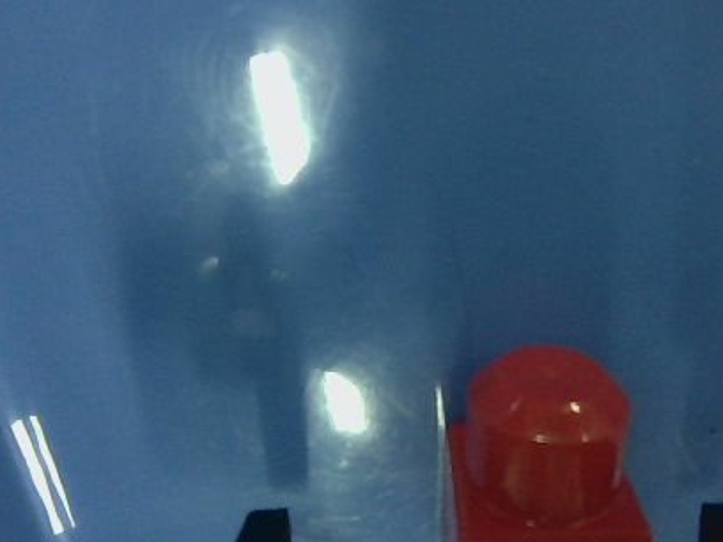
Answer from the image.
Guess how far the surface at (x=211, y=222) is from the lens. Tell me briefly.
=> The distance from the camera to the surface at (x=211, y=222) is 14 cm.
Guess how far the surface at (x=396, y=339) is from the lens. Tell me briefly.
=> The distance from the camera to the surface at (x=396, y=339) is 15 cm.
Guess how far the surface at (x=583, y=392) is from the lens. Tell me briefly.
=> The distance from the camera to the surface at (x=583, y=392) is 13 cm.
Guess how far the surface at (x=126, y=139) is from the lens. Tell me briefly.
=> The distance from the camera to the surface at (x=126, y=139) is 14 cm.
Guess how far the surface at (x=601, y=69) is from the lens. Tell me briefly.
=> The distance from the camera to the surface at (x=601, y=69) is 13 cm.
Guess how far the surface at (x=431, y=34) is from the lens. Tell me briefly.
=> The distance from the camera to the surface at (x=431, y=34) is 13 cm.
